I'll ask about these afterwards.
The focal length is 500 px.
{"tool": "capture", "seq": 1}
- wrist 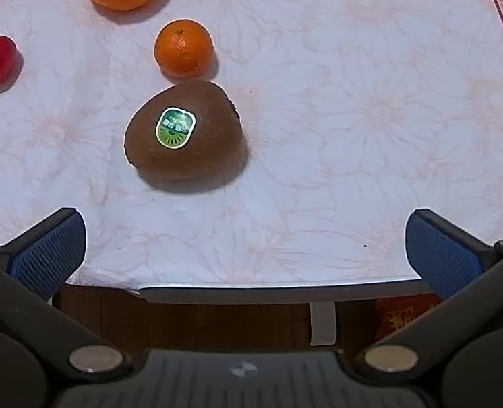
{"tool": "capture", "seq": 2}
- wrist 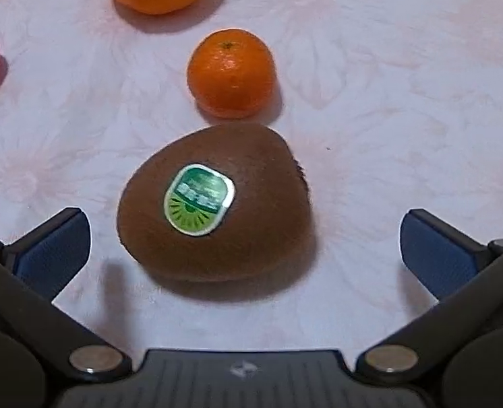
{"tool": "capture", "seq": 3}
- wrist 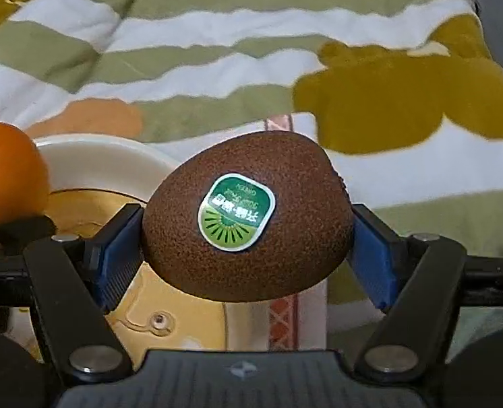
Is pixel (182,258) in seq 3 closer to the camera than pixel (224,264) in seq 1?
yep
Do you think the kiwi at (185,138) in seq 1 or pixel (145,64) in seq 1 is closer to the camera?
the kiwi at (185,138) in seq 1
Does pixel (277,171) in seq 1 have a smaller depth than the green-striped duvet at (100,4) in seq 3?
yep
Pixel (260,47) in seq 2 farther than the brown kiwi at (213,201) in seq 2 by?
4.3 cm
